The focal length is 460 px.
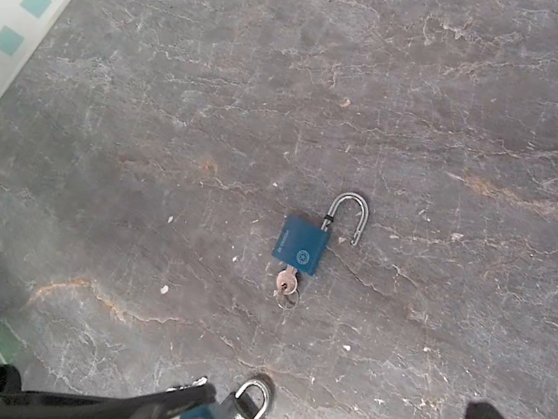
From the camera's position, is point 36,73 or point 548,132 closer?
point 548,132

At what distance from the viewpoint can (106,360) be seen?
1.428ft

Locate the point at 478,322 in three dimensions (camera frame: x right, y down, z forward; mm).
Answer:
(140, 73, 319)

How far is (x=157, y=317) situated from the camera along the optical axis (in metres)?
0.425

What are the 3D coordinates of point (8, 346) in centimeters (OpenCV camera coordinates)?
(-26.1, 12.3, 48.6)

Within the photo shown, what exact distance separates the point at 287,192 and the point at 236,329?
0.114 metres

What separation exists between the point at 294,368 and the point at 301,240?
0.300 feet

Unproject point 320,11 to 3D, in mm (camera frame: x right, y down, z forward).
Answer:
(40, -178, 430)

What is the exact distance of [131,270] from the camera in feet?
1.470

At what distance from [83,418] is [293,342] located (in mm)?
256

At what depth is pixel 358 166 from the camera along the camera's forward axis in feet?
1.249

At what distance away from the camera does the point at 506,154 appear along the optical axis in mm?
334

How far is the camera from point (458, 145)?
350 mm

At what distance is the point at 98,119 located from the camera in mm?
512

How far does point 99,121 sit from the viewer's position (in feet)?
1.676

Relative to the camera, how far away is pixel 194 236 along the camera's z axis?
42.9 centimetres

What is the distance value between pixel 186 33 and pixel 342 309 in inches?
12.44

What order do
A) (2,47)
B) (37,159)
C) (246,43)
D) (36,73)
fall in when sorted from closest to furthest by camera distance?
(246,43) < (37,159) < (36,73) < (2,47)

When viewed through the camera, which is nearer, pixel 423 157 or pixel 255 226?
pixel 423 157

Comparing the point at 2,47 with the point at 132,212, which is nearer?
the point at 132,212

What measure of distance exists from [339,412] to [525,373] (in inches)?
5.18

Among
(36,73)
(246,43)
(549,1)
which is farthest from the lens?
(36,73)

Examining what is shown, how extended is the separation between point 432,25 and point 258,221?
0.219 metres
